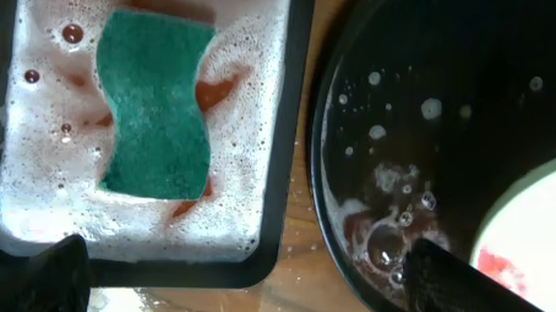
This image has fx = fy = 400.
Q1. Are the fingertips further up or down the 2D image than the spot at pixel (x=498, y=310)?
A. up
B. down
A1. A

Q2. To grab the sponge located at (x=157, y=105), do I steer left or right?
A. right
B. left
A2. B

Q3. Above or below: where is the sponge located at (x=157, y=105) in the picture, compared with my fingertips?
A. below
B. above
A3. B

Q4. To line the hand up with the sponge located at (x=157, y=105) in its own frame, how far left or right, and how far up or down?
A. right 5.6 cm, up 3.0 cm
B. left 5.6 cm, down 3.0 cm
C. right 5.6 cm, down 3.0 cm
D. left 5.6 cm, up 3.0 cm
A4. B

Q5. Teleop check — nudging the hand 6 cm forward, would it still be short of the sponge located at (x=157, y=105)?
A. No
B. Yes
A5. B

